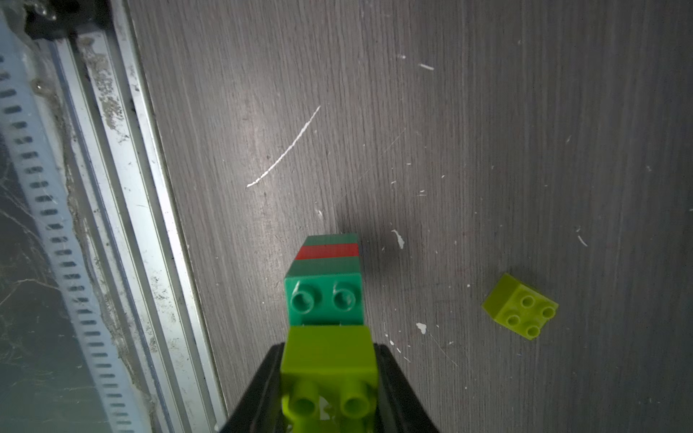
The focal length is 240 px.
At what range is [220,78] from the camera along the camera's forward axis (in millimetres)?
176

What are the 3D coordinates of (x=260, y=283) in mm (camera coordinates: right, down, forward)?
(-63, 52, 208)

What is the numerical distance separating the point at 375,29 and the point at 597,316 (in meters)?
0.257

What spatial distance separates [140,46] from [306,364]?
230mm

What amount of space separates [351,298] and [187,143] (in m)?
0.175

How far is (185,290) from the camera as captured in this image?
0.709 ft

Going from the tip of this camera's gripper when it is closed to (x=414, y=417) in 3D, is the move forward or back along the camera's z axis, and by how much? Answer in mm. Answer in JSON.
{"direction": "back", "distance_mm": 33}

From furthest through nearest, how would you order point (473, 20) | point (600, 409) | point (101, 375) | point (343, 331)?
point (101, 375) > point (600, 409) > point (473, 20) > point (343, 331)

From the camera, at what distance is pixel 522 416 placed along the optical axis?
21.1 centimetres

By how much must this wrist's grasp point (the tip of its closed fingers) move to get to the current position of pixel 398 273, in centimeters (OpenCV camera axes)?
(5.0, -1.0, 9.8)

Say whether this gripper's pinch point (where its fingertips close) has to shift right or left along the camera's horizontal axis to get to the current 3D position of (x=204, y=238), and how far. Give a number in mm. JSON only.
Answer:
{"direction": "left", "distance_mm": 110}

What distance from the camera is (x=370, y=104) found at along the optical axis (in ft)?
0.558

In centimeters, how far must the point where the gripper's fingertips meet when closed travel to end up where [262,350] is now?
15.5

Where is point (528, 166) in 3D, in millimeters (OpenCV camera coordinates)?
(135, -34, 169)

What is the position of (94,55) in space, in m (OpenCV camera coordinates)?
(-0.178, -0.113, 0.180)

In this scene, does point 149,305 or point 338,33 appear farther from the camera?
point 149,305

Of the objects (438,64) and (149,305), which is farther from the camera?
(149,305)

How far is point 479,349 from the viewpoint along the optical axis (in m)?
0.201

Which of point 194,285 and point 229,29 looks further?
point 194,285

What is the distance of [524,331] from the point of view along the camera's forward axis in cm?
17.0

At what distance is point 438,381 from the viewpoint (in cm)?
21.1

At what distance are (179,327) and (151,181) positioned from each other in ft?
0.410

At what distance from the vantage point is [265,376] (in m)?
0.075

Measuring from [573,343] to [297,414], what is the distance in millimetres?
237

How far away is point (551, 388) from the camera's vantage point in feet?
0.664

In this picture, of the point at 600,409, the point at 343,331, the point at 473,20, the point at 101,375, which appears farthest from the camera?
the point at 101,375

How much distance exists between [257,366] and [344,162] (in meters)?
0.191
